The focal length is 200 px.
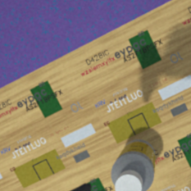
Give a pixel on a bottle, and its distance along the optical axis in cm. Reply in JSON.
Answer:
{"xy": [134, 170], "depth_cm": 23.0}

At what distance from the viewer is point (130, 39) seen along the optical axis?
32.6cm

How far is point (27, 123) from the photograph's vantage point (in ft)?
1.257

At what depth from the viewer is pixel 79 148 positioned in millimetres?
356

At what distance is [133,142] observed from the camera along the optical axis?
31.2cm

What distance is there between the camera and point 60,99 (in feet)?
1.195
